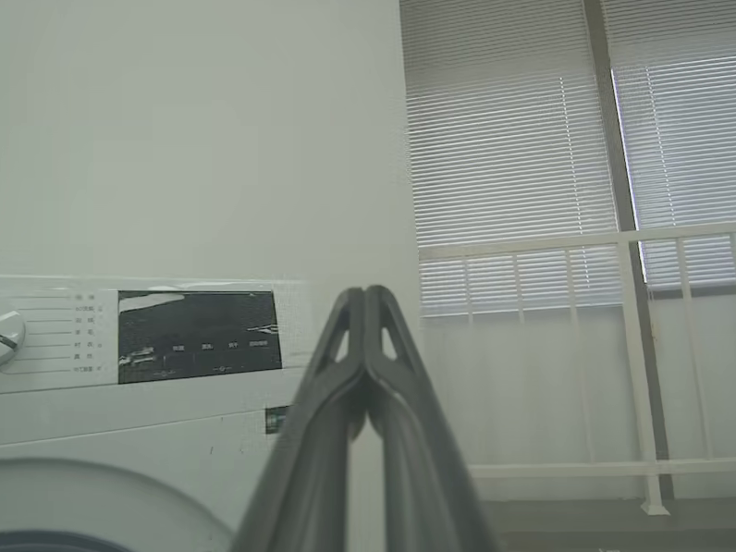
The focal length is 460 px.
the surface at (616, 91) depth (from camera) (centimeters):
148
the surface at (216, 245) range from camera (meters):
0.51
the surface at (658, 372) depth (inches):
58
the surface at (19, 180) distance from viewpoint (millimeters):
417
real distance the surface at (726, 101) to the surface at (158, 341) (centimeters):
177
